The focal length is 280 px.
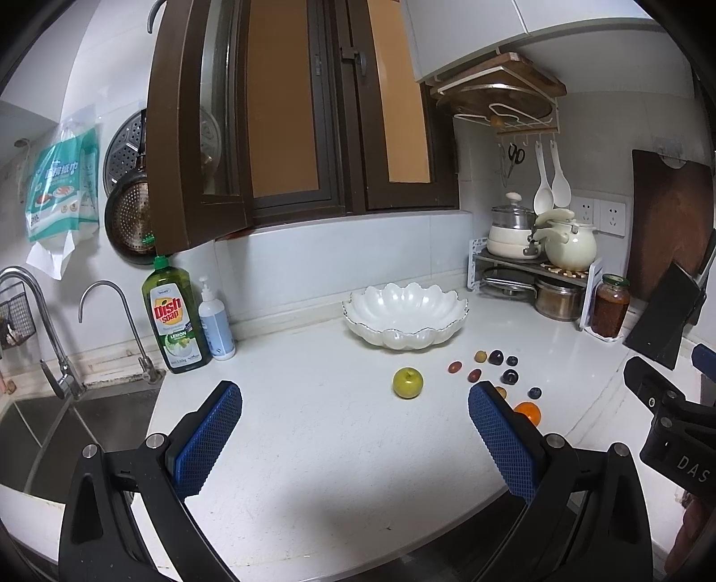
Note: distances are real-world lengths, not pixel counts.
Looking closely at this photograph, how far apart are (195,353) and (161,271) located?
0.621 feet

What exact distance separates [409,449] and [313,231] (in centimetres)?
52.2

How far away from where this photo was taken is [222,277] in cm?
59.5

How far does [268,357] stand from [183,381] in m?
0.197

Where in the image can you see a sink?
[45,430]

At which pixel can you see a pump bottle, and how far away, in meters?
[216,323], 0.523 meters

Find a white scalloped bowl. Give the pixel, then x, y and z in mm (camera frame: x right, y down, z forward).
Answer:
(405, 316), at (128, 31, 689)

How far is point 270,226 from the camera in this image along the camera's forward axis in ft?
2.164

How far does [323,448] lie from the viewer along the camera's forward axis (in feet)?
1.083

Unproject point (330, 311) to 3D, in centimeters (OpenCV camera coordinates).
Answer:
(-6.5, 2.0, 71.9)

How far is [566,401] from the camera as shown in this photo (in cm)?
33.2

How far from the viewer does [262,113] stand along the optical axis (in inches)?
24.58

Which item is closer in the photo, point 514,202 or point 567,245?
point 567,245

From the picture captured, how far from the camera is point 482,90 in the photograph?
1.392 ft

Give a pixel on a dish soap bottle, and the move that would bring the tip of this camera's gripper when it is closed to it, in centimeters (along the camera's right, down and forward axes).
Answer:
(176, 316), offset (-36.1, -1.0, 34.1)

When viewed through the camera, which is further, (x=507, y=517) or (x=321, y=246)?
(x=321, y=246)

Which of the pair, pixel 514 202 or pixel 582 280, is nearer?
pixel 582 280

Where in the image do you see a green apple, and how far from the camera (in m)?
[407, 383], 0.399 m

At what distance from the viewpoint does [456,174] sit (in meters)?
0.828

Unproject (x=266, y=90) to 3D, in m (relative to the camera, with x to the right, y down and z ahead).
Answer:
(-0.262, -0.629, 0.599)

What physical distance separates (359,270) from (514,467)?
0.682 metres

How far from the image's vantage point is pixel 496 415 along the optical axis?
83mm
